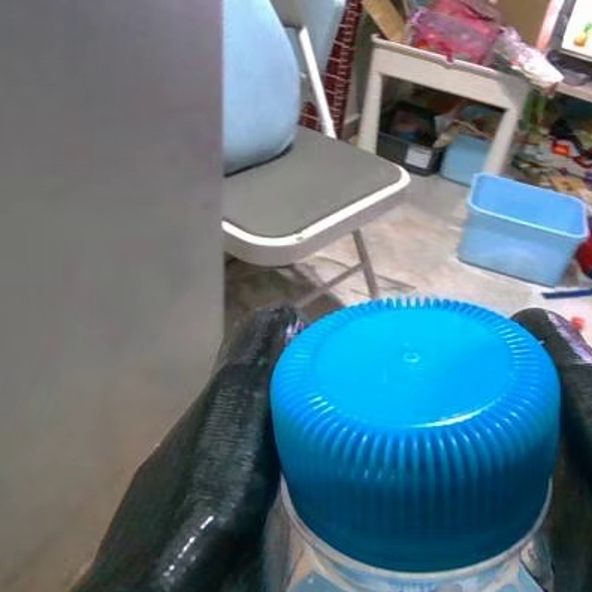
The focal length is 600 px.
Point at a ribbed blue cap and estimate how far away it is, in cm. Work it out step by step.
Location: (416, 407)
Opposite edges: (275, 435), (558, 435)
Size in the image = 558 − 275 = 283 px
True size ≈ 3.1 cm
Depth = focal length × true size / size in the image = 600 × 3.1 / 283 = 6.6 cm
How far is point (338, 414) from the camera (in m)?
0.062
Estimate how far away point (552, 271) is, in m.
1.546
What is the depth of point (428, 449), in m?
0.059
